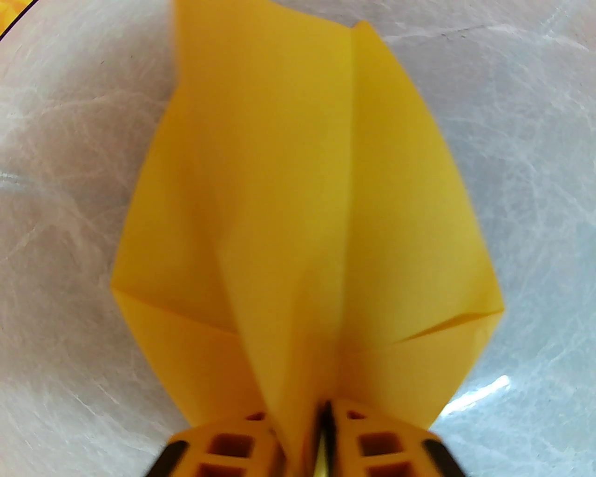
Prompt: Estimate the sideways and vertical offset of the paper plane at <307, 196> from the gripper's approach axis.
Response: 0.9 cm to the right, 5.5 cm up

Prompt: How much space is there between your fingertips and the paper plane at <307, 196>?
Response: about 6.2 cm

